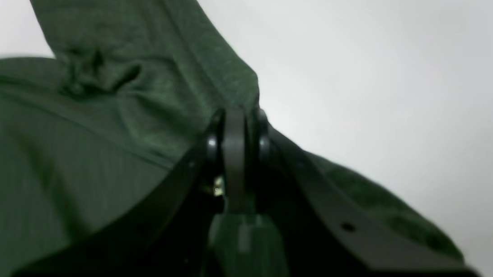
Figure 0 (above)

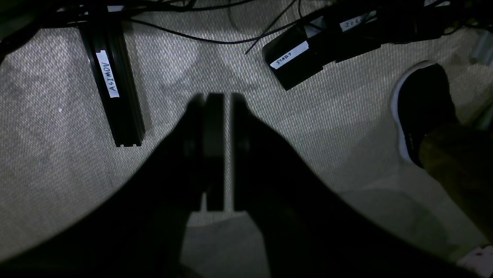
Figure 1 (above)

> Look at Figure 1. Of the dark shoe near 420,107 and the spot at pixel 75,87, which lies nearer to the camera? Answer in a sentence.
Between the dark shoe near 420,107 and the spot at pixel 75,87, the lens is nearest to the spot at pixel 75,87.
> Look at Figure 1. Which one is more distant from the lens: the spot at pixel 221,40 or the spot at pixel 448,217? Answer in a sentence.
Between the spot at pixel 221,40 and the spot at pixel 448,217, the greater distance from the camera belongs to the spot at pixel 448,217.
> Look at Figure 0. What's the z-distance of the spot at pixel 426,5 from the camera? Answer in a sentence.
The spot at pixel 426,5 sits 17.3 centimetres from the camera.
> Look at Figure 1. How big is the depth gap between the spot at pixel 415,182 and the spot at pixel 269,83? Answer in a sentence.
The camera's distance to the spot at pixel 415,182 is greater than its distance to the spot at pixel 269,83 by 25.1 centimetres.
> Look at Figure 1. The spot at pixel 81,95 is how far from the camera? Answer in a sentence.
The distance between the camera and the spot at pixel 81,95 comes out to 53.7 centimetres.
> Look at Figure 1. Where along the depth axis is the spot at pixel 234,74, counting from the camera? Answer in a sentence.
The spot at pixel 234,74 sits 58.1 centimetres from the camera.
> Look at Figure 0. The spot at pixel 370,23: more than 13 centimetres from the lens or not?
Yep.
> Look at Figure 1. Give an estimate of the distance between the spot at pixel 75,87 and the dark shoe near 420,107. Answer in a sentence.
The real-world distance between the spot at pixel 75,87 and the dark shoe near 420,107 is approximately 72.7 centimetres.
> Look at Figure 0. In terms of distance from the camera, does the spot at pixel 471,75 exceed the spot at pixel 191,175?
Yep.
